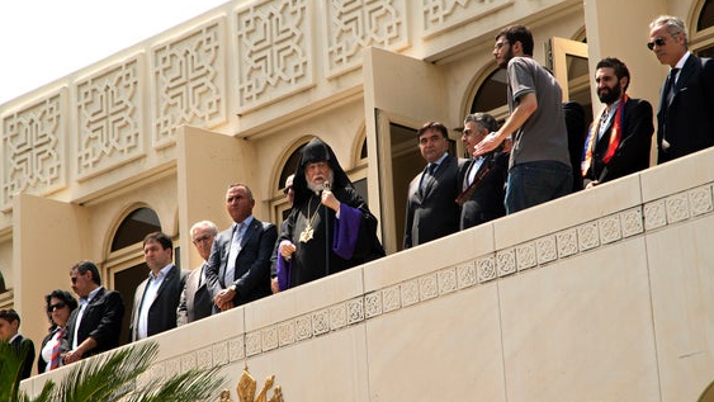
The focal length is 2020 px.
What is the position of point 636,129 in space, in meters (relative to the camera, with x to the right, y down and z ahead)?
(1.88, -0.48, 13.61)

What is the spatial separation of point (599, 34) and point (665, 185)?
4.80 m

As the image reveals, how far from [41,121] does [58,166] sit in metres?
0.67

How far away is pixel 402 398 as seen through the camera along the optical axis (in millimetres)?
14505

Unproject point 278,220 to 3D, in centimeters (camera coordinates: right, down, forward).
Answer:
(-85, 20, 2173)

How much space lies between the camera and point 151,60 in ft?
74.1

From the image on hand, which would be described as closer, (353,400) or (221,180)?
(353,400)

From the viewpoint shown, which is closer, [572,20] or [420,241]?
[420,241]

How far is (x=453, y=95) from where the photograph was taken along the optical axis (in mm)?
19919

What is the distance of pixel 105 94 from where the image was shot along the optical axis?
23060 mm

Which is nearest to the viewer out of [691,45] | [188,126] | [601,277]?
[601,277]

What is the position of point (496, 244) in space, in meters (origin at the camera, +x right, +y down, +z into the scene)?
(0.97, 0.30, 14.01)

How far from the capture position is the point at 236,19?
71.3 feet

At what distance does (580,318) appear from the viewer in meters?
13.3

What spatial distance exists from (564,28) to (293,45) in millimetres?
3402

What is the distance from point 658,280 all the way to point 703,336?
0.51 meters

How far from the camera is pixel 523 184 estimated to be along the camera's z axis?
46.0 feet

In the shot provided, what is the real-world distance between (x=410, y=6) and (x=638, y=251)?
7354 mm

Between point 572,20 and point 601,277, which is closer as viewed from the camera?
point 601,277

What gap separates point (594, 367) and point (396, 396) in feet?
6.23

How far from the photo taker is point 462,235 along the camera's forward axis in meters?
14.3

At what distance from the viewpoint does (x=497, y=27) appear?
62.7ft

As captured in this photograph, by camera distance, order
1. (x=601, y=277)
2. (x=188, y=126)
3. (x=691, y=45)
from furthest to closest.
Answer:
(x=188, y=126) > (x=691, y=45) > (x=601, y=277)
